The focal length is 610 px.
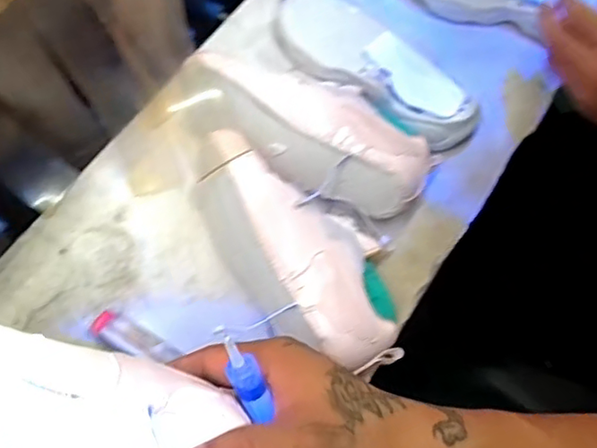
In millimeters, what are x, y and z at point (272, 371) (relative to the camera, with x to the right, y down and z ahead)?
(-15, 78, 321)

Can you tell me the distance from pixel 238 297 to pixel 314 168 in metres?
0.121

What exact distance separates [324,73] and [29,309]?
33.1 cm

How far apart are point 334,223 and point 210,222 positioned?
0.104m

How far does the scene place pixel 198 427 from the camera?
0.286 m

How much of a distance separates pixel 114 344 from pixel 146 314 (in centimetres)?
3.4

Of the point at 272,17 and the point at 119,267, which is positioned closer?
the point at 119,267

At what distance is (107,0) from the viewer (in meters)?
0.415

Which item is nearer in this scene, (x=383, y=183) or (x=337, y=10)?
(x=383, y=183)

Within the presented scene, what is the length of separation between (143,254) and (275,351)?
8.18 inches

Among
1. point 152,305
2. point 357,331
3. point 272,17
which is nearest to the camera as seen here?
point 357,331

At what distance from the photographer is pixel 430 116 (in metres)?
0.543

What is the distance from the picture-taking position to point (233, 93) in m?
0.480

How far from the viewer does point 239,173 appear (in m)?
0.446

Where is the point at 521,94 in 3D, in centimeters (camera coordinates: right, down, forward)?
(20.7, -12.1, 60.7)

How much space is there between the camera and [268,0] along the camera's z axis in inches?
23.94

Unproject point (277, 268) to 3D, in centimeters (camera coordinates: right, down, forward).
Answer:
(-1.6, 3.2, 43.8)

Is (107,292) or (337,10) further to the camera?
(337,10)

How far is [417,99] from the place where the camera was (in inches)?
22.21

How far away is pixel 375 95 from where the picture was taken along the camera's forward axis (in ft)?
1.823

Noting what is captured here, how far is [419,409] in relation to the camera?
33.0cm

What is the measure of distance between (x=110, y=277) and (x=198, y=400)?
0.224 m

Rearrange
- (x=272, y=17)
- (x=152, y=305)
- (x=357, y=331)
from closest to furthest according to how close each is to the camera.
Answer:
(x=357, y=331), (x=152, y=305), (x=272, y=17)
